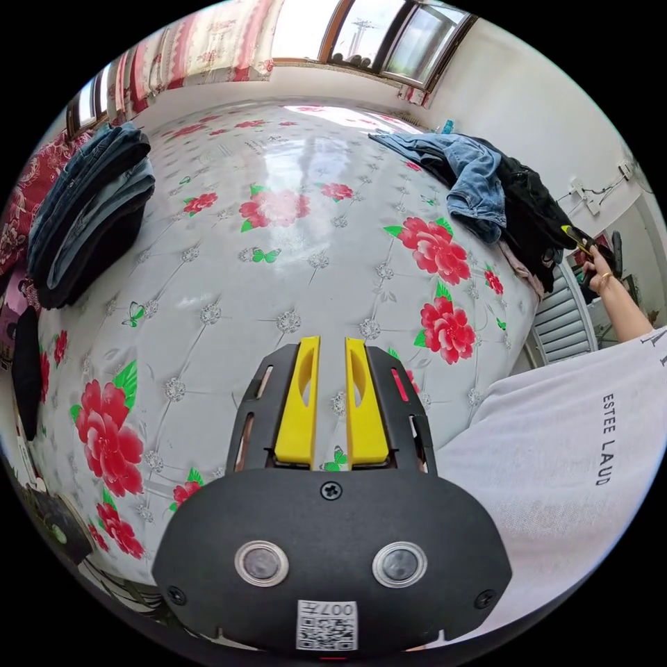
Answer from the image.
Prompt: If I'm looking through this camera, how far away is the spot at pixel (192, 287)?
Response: From where the picture was taken, the spot at pixel (192, 287) is about 28.9 cm away.

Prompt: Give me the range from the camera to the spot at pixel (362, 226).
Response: Judging by eye, the spot at pixel (362, 226) is 40.6 cm from the camera.

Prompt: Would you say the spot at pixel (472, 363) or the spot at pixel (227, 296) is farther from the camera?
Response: Depth comparison of the spot at pixel (472, 363) and the spot at pixel (227, 296): the farther is the spot at pixel (472, 363).

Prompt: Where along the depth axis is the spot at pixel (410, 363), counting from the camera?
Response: The spot at pixel (410, 363) lies at roughly 32.6 cm from the camera.

